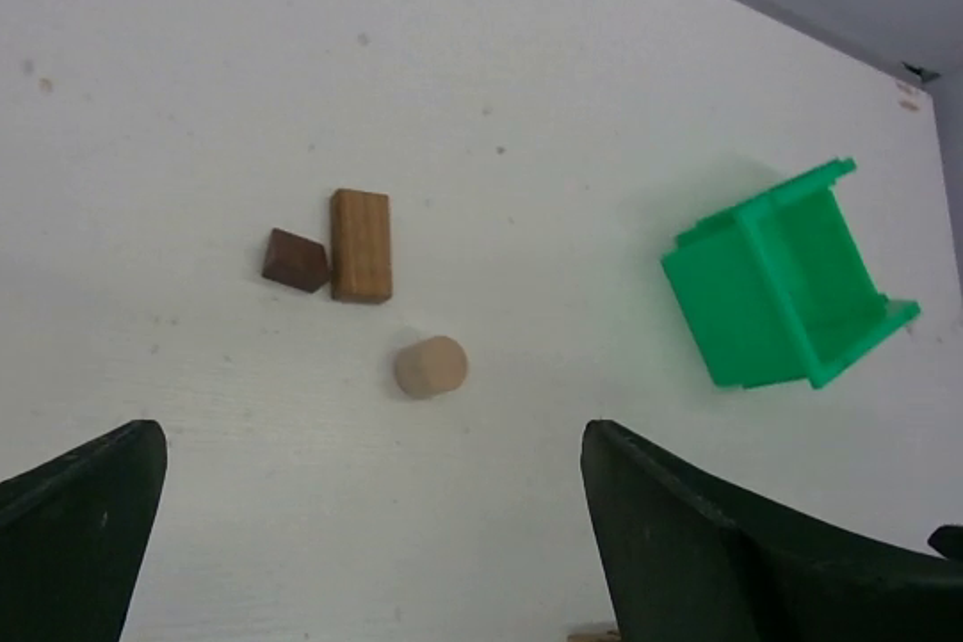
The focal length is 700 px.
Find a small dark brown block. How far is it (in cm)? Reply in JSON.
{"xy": [296, 260], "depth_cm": 34.9}
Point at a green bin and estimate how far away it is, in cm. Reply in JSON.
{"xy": [782, 304], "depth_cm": 42.0}
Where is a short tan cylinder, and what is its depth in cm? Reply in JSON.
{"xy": [431, 367], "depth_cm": 35.7}
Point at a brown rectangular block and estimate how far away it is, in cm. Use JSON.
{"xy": [360, 214], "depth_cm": 37.3}
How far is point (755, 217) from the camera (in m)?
0.422
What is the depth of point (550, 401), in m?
0.426
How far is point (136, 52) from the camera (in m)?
0.349
